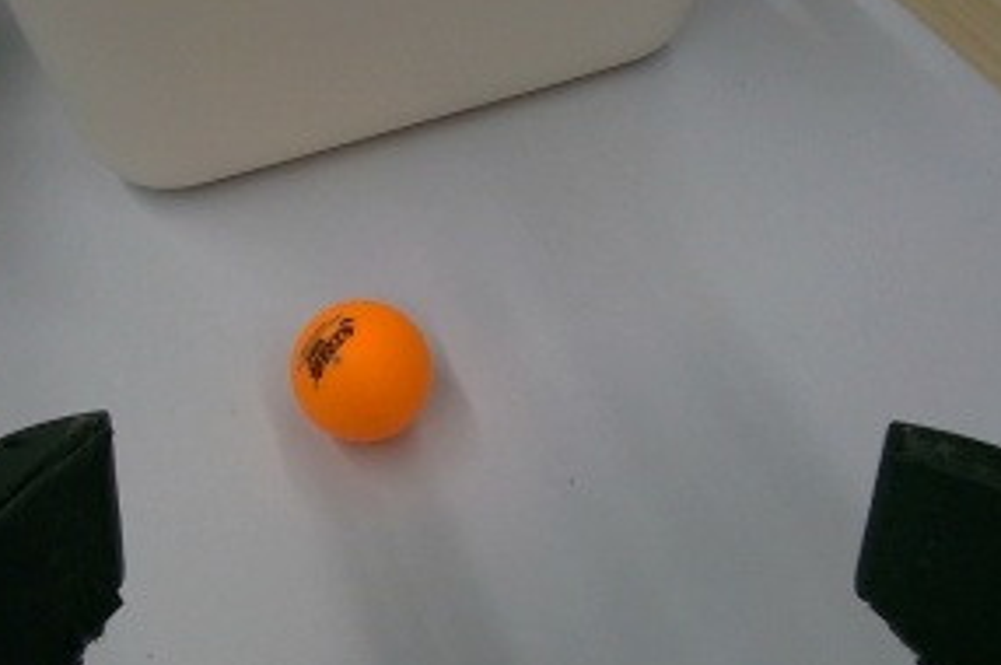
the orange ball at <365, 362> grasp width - 4 centimeters.
